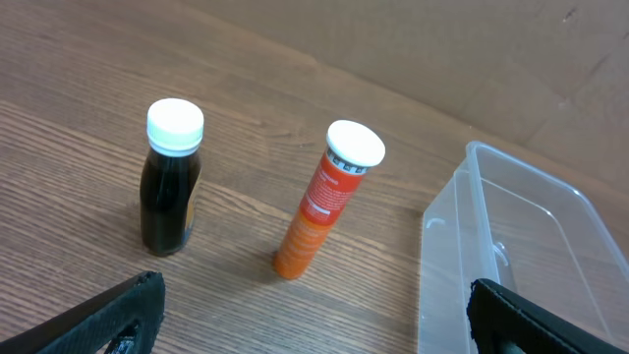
fingers to the orange tube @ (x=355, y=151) forward along the tool axis ... 83 mm
the white cap @ (x=173, y=116) distance (gripper tips) ... 129 mm
the container @ (x=514, y=231) separation from fingertips ... 355 mm
